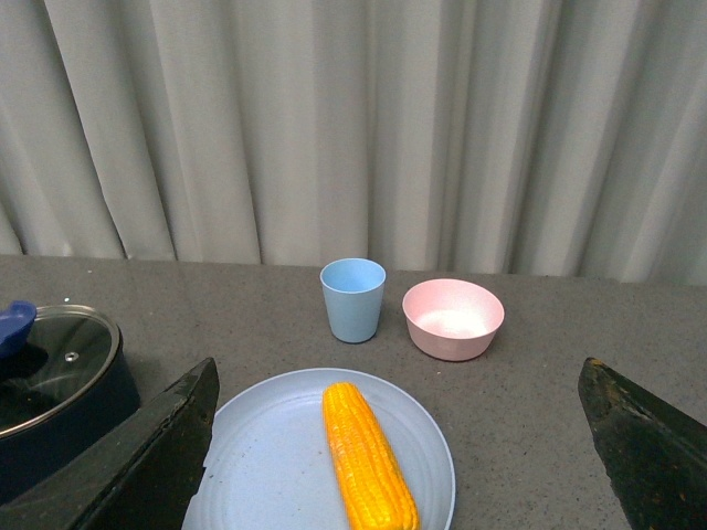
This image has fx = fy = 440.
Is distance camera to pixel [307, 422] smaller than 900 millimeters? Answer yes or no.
yes
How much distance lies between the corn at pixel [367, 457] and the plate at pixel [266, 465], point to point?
It comes to 104 millimeters.
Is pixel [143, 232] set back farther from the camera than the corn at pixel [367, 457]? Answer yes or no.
yes
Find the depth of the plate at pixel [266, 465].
I'd estimate 392 millimeters.
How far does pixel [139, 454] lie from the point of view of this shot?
About 70 millimeters from the camera.
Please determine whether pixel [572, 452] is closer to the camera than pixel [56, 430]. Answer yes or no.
no
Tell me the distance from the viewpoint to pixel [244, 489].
Roughly 371 millimeters from the viewpoint.
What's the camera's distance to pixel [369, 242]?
It's roughly 710 millimeters from the lens.
